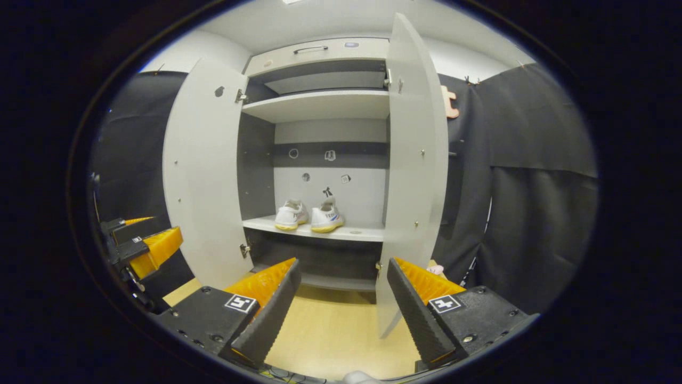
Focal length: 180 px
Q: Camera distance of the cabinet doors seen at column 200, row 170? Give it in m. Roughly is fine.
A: 0.32 m
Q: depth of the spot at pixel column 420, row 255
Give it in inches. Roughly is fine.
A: 7 in
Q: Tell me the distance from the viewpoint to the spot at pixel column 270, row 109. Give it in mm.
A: 485 mm
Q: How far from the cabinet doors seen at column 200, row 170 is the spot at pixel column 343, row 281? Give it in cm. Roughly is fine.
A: 58 cm
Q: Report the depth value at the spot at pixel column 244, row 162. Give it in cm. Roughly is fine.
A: 52 cm
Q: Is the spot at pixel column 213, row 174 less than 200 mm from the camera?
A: no
